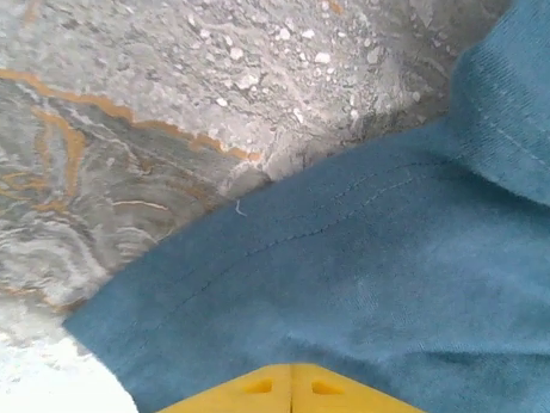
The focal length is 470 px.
the point at (168, 104) depth value: 5 inches
depth of the point at (507, 100): 4 inches
3D dist the point at (99, 316) to the point at (168, 104): 2 inches
lens-to-point at (433, 196) distance: 5 inches
depth at the point at (216, 8): 5 inches
the point at (438, 278) distance to camera: 5 inches
